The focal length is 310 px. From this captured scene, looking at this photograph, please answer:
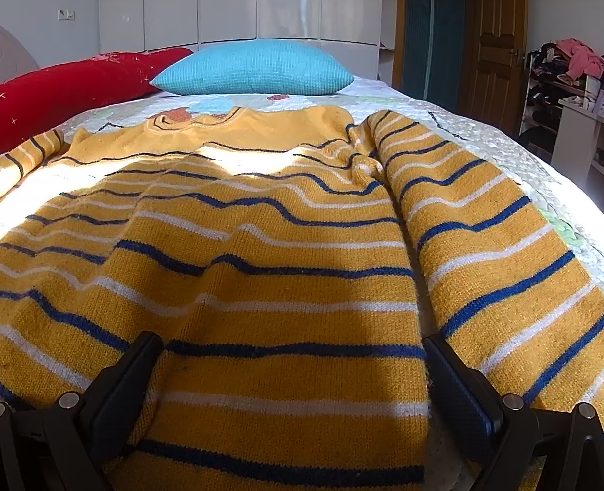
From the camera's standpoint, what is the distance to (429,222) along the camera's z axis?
0.454 ft

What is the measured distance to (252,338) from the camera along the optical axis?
0.101 meters

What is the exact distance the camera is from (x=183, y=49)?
1.070 meters

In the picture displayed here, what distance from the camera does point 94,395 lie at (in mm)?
61

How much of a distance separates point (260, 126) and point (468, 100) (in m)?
3.015

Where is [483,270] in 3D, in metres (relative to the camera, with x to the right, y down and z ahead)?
(0.077, 0.010, 0.113)

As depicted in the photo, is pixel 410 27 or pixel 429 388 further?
pixel 410 27

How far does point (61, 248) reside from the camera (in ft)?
0.425

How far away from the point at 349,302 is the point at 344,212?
2.76 inches

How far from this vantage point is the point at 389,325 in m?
0.105

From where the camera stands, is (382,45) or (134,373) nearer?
(134,373)

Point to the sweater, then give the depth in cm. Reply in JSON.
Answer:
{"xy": [248, 264], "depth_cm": 12.9}

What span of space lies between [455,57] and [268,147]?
3.346 meters

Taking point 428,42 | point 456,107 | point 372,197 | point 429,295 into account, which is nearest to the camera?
point 429,295

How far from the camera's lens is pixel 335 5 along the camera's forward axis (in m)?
1.595

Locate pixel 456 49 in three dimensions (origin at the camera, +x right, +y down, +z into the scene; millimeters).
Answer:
(1645, -2058, 2413)

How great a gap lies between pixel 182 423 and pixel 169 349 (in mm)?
28

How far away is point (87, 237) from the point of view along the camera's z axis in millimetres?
140
